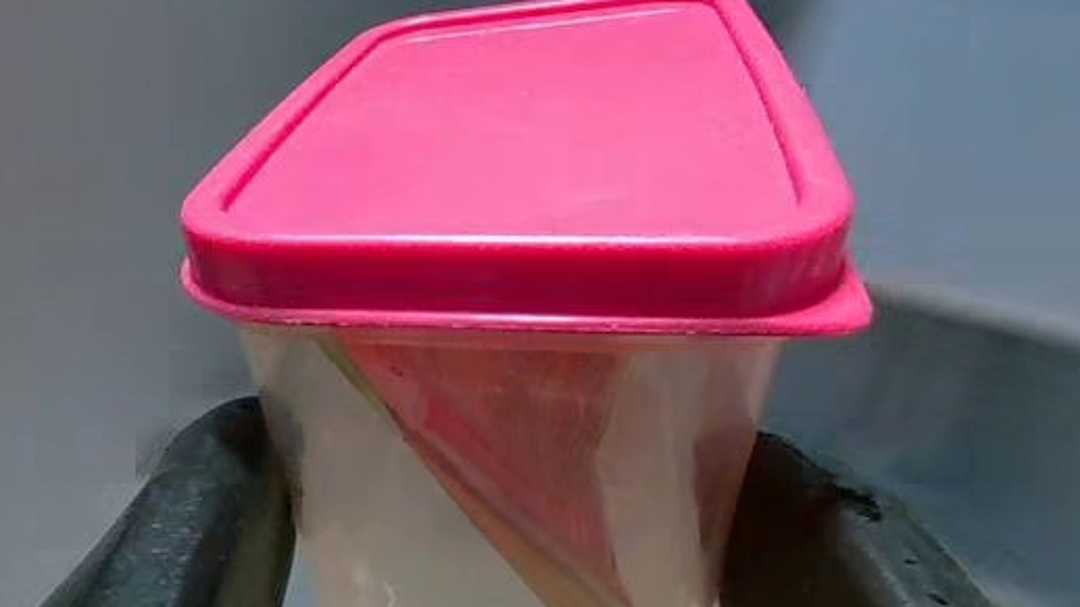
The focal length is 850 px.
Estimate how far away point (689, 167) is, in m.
0.078
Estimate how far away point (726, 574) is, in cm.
9.5
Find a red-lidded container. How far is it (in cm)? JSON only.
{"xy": [516, 253], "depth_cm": 6.7}
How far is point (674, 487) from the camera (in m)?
0.081
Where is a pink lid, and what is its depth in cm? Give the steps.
Location: (599, 163)
Opposite edges: (224, 160), (835, 160)
Size in pixels = 835 - 224 = 611 px
Physical size ≈ 6.3 cm
Depth = focal length * physical size / size in pixels = 850 * 6.3 / 611 = 8.8 cm
